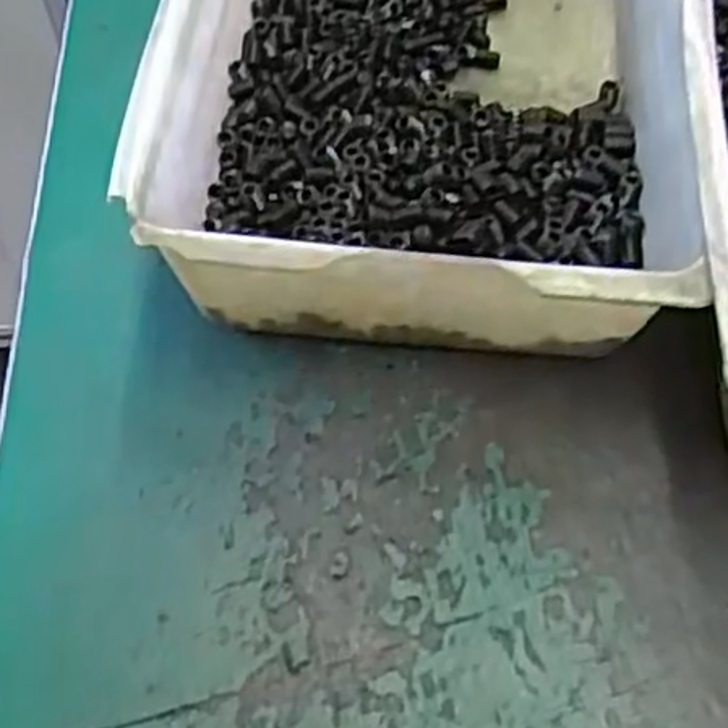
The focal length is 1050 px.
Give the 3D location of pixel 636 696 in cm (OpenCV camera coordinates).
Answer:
(5.7, 6.9, 22.9)

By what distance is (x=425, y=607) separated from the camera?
9.50 inches

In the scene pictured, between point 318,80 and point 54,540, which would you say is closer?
point 54,540

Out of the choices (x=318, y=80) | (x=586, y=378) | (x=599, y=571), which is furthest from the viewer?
(x=318, y=80)

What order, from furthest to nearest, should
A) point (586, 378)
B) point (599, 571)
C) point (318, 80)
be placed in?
point (318, 80)
point (586, 378)
point (599, 571)

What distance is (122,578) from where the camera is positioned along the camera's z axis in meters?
0.249

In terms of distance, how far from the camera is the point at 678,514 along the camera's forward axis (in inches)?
9.82

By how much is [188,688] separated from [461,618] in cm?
6.2

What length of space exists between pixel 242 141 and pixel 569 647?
156 mm

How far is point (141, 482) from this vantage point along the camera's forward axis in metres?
0.262

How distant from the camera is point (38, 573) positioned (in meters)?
0.251

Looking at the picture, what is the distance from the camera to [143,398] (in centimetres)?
27.4

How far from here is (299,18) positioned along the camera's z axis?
31.8 centimetres

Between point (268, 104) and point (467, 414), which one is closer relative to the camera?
point (467, 414)

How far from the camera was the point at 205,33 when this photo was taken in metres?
0.286

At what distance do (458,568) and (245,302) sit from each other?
8.1cm

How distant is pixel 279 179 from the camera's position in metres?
0.280

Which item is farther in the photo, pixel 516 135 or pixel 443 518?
pixel 516 135

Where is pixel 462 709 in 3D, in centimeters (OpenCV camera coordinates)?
(2.1, 7.3, 23.0)

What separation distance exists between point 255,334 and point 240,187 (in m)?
0.040

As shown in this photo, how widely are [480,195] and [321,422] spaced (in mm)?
73

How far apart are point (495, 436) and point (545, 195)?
6.6 cm

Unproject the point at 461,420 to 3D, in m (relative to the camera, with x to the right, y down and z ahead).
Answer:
(0.024, 0.014, 0.264)
